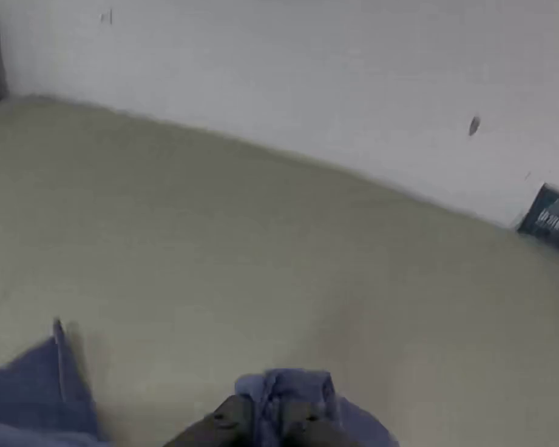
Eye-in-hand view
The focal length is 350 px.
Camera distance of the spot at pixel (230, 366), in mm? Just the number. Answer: 381
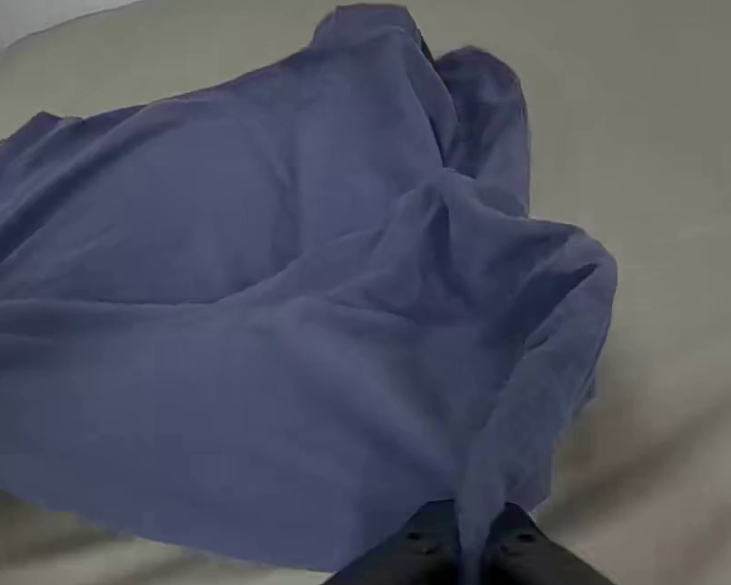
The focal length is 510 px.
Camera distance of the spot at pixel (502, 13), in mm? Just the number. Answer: 455
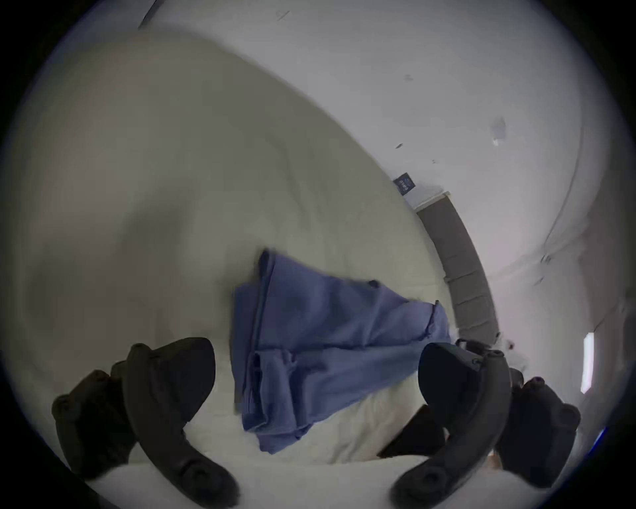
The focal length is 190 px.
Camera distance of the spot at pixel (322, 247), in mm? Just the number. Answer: 231
